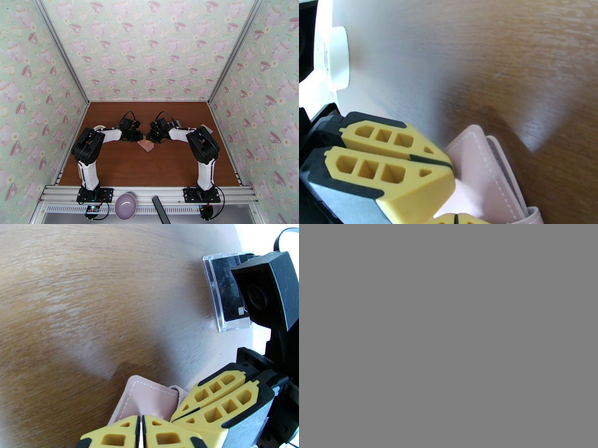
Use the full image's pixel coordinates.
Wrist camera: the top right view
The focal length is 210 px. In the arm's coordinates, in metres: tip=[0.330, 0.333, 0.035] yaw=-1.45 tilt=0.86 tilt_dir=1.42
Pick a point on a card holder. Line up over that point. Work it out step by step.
Card holder: pixel (490, 174)
Where the gripper would land: (480, 207)
Gap right in the image ≈ 0.004 m
Gap up in the image ≈ 0.022 m
Image right, in the arm's axes = (cos(yaw), sin(yaw)) = (cos(-1.45), sin(-1.45)) = (0.121, -0.993)
Image up, in the arm's axes = (-sin(yaw), cos(yaw)) = (0.993, 0.121)
Move = gap right × image right + gap up × image up = 0.004 × (0.121, -0.993) + 0.022 × (0.993, 0.121) = (0.022, -0.001) m
Target = tip + move = (0.330, 0.333) + (0.022, -0.001) = (0.352, 0.332) m
Distance to move = √(0.022² + (-0.001)²) = 0.022 m
Already lined up (within 0.02 m)? 0.022 ≥ 0.02, so no
